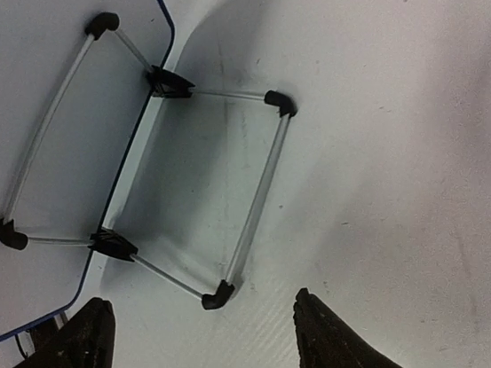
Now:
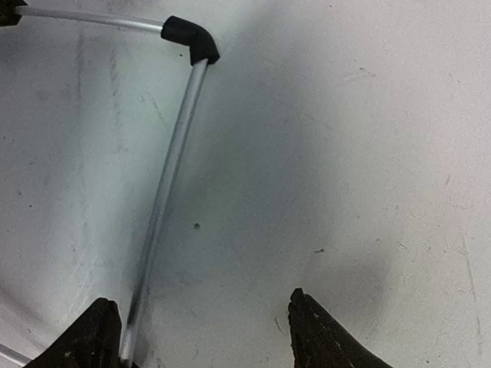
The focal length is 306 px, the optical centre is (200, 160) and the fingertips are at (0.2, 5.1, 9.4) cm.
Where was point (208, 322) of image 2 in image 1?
[280, 261]
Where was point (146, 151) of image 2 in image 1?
[258, 166]
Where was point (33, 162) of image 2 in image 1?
[198, 174]
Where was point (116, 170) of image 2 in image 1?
[243, 177]
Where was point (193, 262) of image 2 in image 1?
[277, 226]
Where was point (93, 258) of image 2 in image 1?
[228, 224]
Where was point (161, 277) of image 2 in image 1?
[260, 235]
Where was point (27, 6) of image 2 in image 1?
[194, 87]
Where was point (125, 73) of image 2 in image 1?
[250, 123]
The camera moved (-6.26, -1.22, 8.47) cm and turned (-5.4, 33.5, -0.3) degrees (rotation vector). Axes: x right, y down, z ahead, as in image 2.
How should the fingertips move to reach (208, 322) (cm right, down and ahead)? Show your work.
In image 1: (280, 261)
Lens distortion: too large to triangulate
Depth: about 9.9 cm
Right of the camera: about 0.3 cm
Down from the camera: about 5.8 cm
Offset = (right, down, depth) - fingertips = (0.3, 5.8, 9.9) - (0.2, 5.1, 9.4) = (0.1, 0.7, 0.5) cm
Would closing now pinch that exact spot? yes
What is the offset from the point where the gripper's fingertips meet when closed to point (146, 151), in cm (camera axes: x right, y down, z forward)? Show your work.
In image 1: (258, 166)
Lens distortion: small
Corrected for the turn = (258, 166) rotated by (5.4, -33.5, 0.3) degrees = (71, 136)
Disparity in x = 71 - 146 = -75 px
Pixels from centre = 71 - 200 = -129 px
Depth = (focal length * move right - pixels from centre * move ahead) / disparity = (306 * (-6.26) - (-129) * 8.47) / (-75) = (-1915.56 - (-1092.63)) / (-75) = -822.93 / (-75) = 11.0 cm
Right of the camera = (x - centre x) * depth / focal length = (146 - 200) * 11.0 / 306 = -1.9 cm
Down from the camera = (y - centre y) * depth / focal length = (151 - 160) * 11.0 / 306 = -0.3 cm
Offset = (right, down, depth) - fingertips = (-1.9, -0.3, 11.0) - (0.2, 5.1, 9.4) = (-2.1, -5.4, 1.6) cm
Would closing now pinch that exact spot? no
